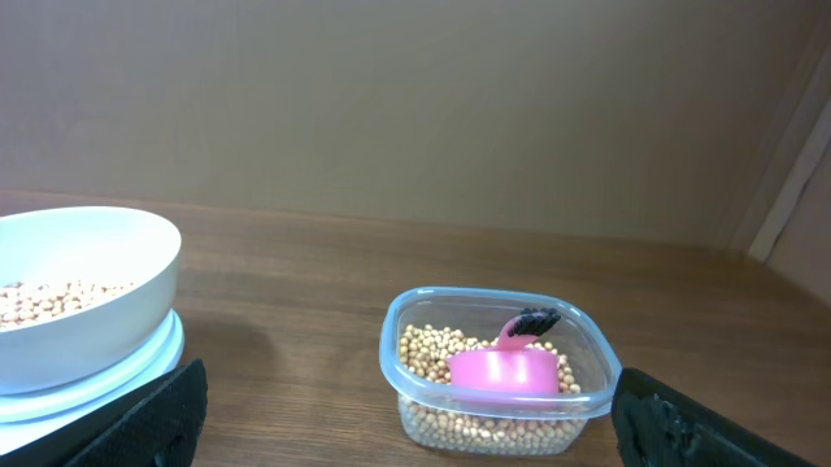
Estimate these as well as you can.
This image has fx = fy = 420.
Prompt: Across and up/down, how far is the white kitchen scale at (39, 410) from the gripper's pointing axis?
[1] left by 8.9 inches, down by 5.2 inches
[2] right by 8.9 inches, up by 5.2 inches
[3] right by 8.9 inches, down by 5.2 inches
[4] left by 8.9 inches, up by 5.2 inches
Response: 1

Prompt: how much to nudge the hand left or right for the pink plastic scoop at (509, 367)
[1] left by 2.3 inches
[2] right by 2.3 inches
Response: 2

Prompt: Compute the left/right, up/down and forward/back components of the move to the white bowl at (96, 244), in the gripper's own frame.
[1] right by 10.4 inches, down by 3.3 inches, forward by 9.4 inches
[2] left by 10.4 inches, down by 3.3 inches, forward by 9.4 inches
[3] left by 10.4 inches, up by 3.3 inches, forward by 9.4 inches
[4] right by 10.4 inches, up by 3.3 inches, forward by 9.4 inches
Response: 2

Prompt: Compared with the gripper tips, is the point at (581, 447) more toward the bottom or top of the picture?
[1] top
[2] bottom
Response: 2

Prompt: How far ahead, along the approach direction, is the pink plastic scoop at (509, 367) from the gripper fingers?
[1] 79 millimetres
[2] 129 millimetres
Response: 2

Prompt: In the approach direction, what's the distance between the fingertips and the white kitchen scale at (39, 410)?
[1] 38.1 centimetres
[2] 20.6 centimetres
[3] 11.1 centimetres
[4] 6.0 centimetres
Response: 3

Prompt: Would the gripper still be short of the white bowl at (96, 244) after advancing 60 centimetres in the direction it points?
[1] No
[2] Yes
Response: 1

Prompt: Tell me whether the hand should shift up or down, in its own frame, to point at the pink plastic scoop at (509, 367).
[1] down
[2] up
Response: 1

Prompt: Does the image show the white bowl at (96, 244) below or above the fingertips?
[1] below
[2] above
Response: 2

